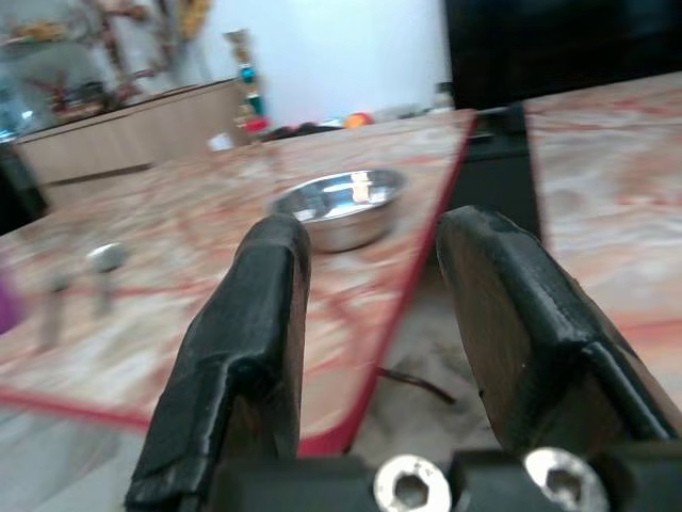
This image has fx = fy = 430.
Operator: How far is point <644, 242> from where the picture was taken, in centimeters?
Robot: 31.3 centimeters.
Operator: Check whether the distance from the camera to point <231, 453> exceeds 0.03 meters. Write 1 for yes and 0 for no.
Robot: 1
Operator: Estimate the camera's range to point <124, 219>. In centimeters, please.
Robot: 78.8 centimeters.
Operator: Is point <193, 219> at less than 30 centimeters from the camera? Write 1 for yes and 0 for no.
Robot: 0
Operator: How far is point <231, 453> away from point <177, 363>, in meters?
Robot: 0.017 meters.
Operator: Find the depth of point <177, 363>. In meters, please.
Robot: 0.065 meters.
